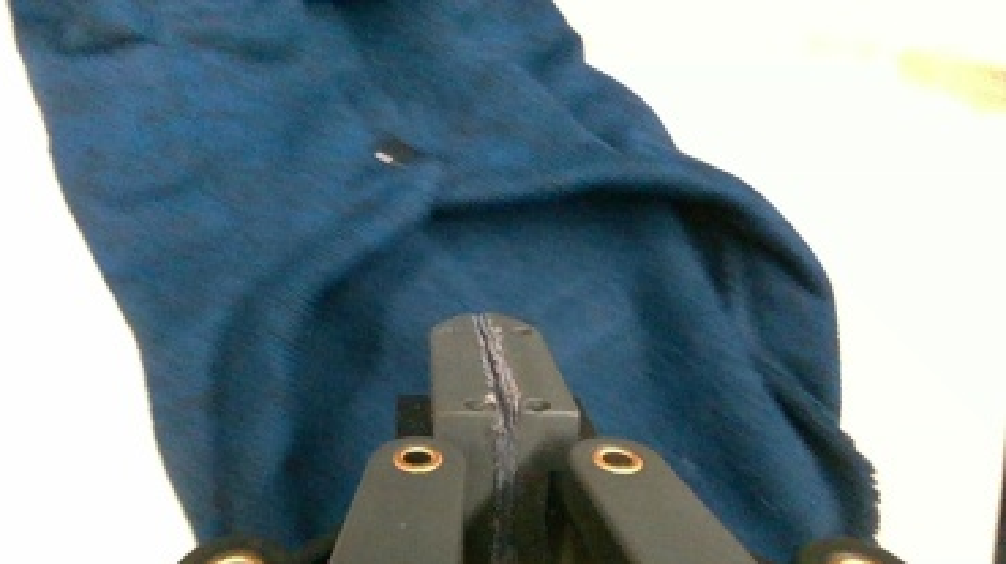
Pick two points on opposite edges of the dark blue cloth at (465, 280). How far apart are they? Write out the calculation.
Physical span ~ 22.5 cm
Edges: (107, 280), (824, 280)
Span in pixels = 824 - 107 = 717 px
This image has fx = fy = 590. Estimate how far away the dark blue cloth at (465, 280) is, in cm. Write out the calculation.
Depth = focal length * physical span / span in pixels = 590 * 22.5 / 717 = 18.5 cm
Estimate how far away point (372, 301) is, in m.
0.179
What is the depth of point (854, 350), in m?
0.197
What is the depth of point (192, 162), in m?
0.186
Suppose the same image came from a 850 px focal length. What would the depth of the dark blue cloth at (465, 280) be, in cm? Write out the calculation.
Depth = focal length * physical span / span in pixels = 850 * 22.5 / 717 = 26.7 cm
